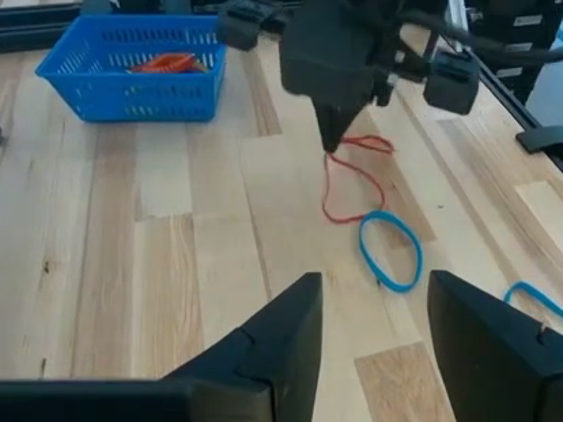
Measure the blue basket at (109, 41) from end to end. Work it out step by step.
Actual span ≈ 15.5 cm
Edge pixels: (38, 68), (223, 68)
Span in pixels = 223 − 38 = 185 px
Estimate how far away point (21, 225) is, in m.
0.33
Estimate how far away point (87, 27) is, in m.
0.44
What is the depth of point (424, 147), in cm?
40.9
